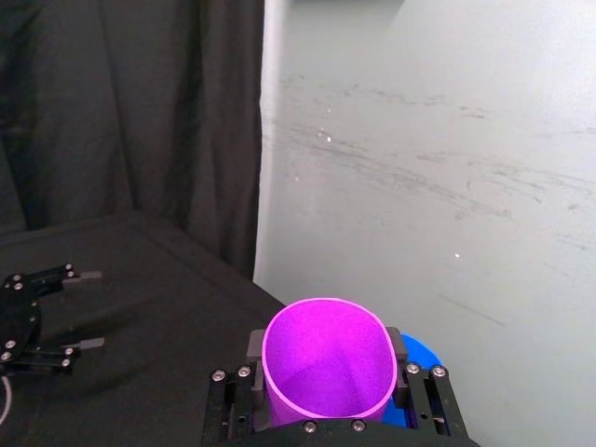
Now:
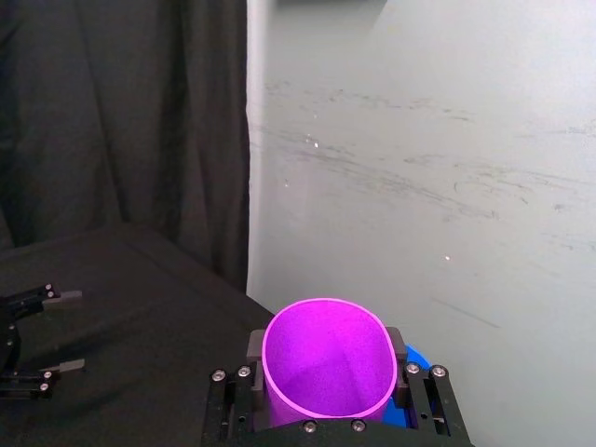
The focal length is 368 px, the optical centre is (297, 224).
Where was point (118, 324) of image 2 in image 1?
[131, 308]
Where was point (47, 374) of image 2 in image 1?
[68, 351]
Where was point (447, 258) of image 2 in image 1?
[457, 256]
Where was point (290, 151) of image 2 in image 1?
[302, 145]
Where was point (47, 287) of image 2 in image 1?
[68, 267]
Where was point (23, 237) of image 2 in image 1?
[37, 221]
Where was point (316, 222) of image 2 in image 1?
[325, 216]
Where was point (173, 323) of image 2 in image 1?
[185, 309]
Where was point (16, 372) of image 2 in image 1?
[38, 348]
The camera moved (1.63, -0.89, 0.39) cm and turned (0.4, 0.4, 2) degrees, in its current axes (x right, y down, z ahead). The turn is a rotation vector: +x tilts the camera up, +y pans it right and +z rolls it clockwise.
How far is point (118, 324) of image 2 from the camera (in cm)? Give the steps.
In image 1: (131, 308)
Lens distortion: small
Corrected for the turn = (131, 308) rotated by (-0.4, -0.4, -2) degrees = (131, 317)
Disparity in x = 131 - 118 = 13 px
Pixels from centre = 131 - 297 = -166 px
Depth = (focal length × move right - pixels from centre × move ahead) / disparity = (368 × 1.63 - (-166) × 0.39) / 13 = (599.84 - (-64.74)) / 13 = 664.58 / 13 = 51.1 cm
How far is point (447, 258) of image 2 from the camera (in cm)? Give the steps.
In image 1: (457, 256)
Lens distortion: small
Corrected for the turn = (457, 256) rotated by (-0.4, -0.4, -2) degrees = (455, 253)
Disparity in x = 455 - 447 = 8 px, too small to triangulate
Depth ≈ 64.2 cm
